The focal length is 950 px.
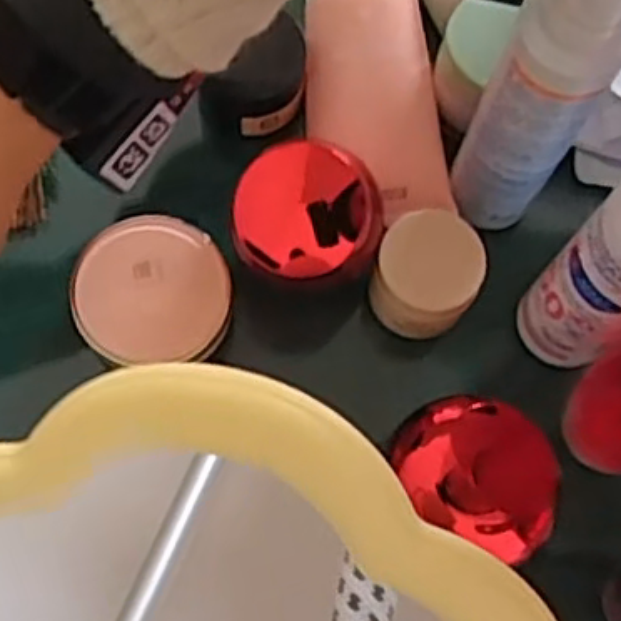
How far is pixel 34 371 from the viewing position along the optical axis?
54.5 cm

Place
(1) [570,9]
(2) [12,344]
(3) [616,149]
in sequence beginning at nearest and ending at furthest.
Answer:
(1) [570,9] < (3) [616,149] < (2) [12,344]

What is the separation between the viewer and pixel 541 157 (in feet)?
1.348

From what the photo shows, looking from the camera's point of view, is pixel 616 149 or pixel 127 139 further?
pixel 616 149

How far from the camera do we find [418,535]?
17.5cm

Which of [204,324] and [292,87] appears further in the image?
[292,87]

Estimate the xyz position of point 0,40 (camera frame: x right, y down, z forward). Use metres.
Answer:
(-0.107, -0.093, 0.335)

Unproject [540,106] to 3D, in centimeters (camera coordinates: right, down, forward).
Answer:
(9.0, -8.0, 37.7)

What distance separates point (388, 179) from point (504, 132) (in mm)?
99

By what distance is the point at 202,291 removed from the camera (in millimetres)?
442

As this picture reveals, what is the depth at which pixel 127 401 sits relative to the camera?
17.7cm

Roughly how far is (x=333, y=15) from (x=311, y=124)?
2.09 inches

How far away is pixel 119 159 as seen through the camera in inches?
15.77

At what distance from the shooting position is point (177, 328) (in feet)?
1.427

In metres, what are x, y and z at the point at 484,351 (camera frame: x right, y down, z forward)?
(0.096, 0.023, 0.526)

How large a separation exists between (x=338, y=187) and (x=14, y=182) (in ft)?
0.594

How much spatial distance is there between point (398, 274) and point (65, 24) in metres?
0.177

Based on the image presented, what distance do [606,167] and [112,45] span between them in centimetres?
26.8

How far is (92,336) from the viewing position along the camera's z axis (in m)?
0.436

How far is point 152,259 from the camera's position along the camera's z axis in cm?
44.5

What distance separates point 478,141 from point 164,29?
0.531 ft

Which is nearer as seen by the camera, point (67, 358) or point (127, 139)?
point (127, 139)

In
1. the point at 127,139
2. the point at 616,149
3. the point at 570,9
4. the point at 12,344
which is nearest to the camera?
the point at 570,9
